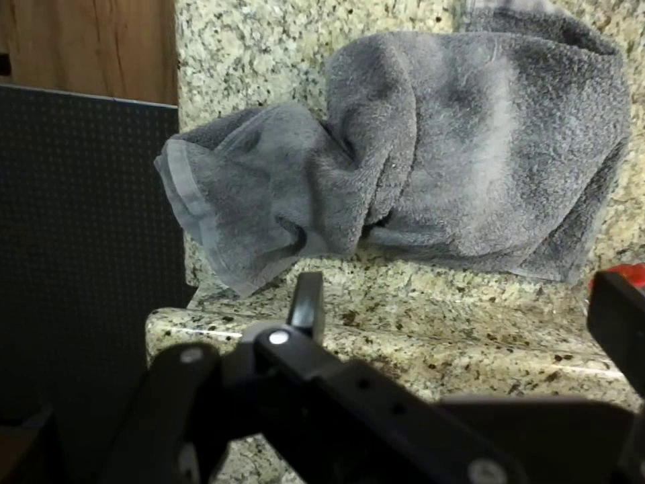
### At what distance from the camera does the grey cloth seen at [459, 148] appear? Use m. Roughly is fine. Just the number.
0.39

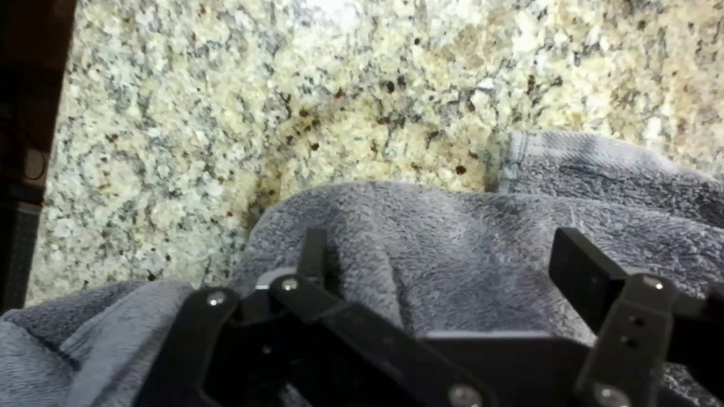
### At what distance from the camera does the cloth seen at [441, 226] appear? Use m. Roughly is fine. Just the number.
0.20

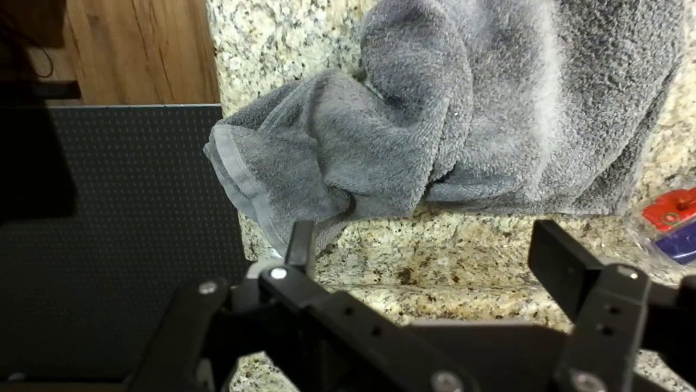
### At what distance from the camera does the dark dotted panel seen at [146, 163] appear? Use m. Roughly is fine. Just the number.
1.38

